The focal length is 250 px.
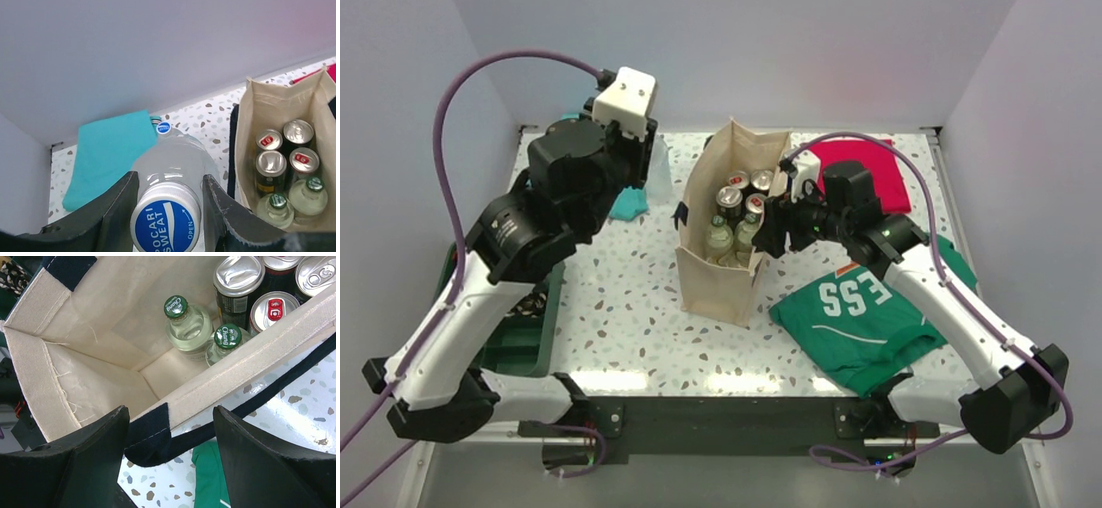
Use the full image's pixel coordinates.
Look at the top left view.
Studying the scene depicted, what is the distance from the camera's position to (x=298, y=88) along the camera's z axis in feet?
1.352

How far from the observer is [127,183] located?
12.2 cm

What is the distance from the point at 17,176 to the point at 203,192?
27.39 inches

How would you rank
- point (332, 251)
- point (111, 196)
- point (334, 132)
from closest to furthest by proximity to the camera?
point (332, 251)
point (111, 196)
point (334, 132)

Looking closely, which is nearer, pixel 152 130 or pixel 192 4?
pixel 192 4

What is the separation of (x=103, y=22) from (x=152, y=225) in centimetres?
54.1

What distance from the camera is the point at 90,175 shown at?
0.687 meters

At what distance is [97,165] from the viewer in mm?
702

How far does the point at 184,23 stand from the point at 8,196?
0.592 m

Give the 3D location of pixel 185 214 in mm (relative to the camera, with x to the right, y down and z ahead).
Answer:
(7, 37, 104)

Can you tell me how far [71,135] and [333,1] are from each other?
82.3 cm

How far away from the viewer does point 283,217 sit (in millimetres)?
402

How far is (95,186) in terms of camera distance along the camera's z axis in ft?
2.174

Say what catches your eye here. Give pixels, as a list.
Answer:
- clear Pocari Sweat bottle (171, 164)

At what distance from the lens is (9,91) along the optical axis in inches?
25.56

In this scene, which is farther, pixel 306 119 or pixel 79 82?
pixel 79 82

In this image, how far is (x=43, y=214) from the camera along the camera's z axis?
69.5 centimetres

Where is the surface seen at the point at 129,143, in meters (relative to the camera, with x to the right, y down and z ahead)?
(-0.106, 0.048, 0.713)
